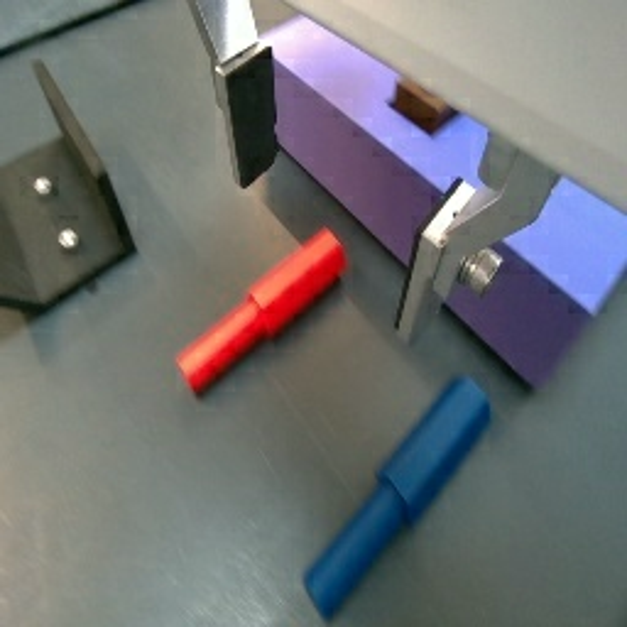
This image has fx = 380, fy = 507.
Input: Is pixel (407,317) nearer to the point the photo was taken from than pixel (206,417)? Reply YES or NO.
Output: YES.
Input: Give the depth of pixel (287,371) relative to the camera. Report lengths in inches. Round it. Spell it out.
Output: Eight inches.
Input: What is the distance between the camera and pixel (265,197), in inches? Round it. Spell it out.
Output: Eleven inches.
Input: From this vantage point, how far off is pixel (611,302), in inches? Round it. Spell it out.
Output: Nine inches.
